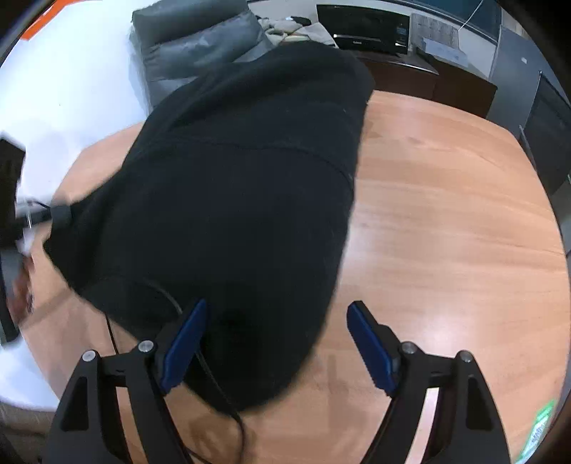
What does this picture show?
A wide-angle view of a room shows a large piece of black fabric over a light wooden table, with gripper fingers in front and a grey padded item and dark furniture behind.
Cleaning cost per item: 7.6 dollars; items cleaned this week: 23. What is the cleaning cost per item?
7.6 dollars
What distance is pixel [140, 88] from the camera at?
Roughly 66.3 cm from the viewpoint.
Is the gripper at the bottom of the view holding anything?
No, its two fingers are apart with nothing held between them.
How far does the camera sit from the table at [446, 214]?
21.5 cm or so.
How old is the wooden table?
Can't tell from the photo.
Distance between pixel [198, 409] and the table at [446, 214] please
I'd say 36.0 cm.
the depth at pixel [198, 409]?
Somewhere near 16.9 cm.
